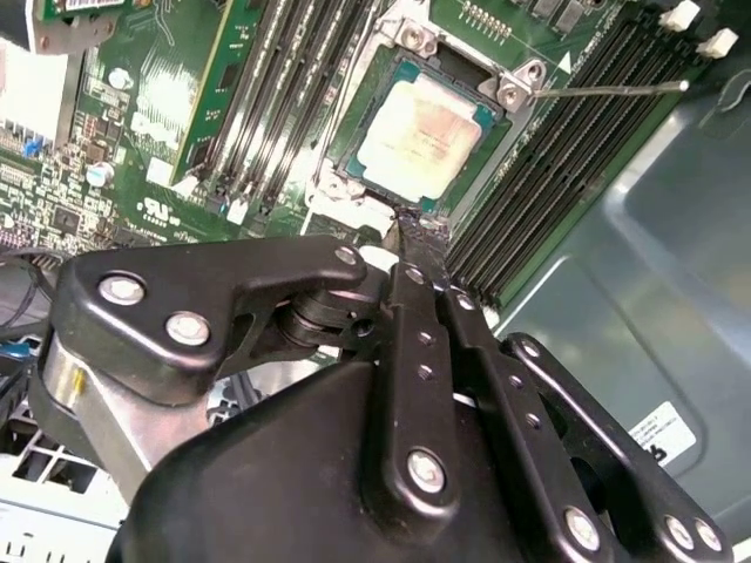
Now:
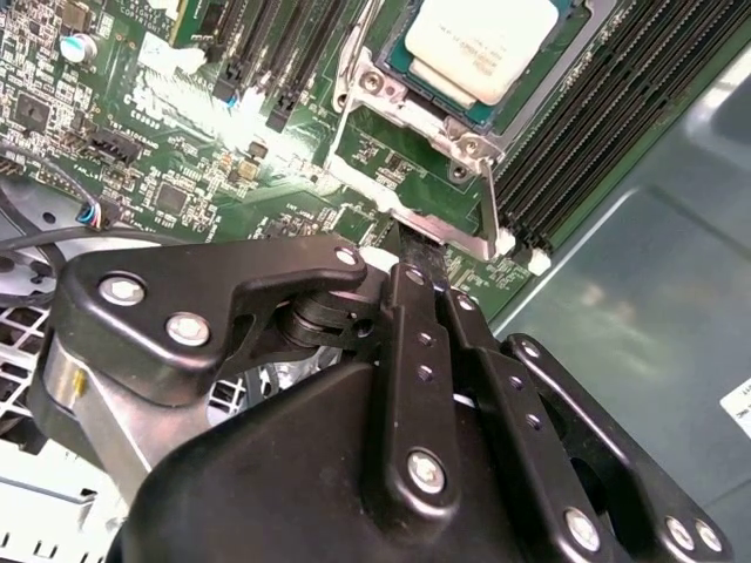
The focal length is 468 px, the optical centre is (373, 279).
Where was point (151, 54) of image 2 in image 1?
[157, 172]
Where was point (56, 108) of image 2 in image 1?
[85, 216]
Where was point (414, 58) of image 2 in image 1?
[366, 168]
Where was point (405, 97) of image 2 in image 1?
[364, 195]
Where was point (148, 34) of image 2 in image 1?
[153, 159]
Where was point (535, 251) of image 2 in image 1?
[486, 309]
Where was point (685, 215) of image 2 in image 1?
[598, 287]
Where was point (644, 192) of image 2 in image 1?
[573, 260]
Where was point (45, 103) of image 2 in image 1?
[75, 213]
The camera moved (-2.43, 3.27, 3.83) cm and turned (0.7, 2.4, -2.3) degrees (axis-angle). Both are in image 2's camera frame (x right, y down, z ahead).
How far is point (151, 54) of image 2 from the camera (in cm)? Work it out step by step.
In image 1: (157, 172)
Lens distortion: small
With the camera's turn undone = (157, 172) rotated by (-0.7, -2.4, 2.3) degrees = (138, 167)
Parallax in y = 167 − 54 = 113 px
Pixels from centre = 167 − 279 = -112 px
Depth = (focal length × move down − pixels from centre × move ahead) ÷ parallax = (468 × 3.27 − (-112) × 3.83) ÷ 113 = (1530.36 − (-428.96)) ÷ 113 = 1959.32 ÷ 113 = 17.3 cm
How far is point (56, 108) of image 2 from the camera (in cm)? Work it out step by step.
In image 1: (85, 216)
Lens distortion: small
With the camera's turn undone = (85, 216) rotated by (-0.7, -2.4, 2.3) degrees = (61, 208)
Parallax in y = 208 − 108 = 100 px
Pixels from centre = 208 − 279 = -71 px
Depth = (focal length × move down − pixels from centre × move ahead) ÷ parallax = (468 × 3.27 − (-71) × 3.83) ÷ 100 = (1530.36 − (-271.93)) ÷ 100 = 1802.29 ÷ 100 = 18.0 cm
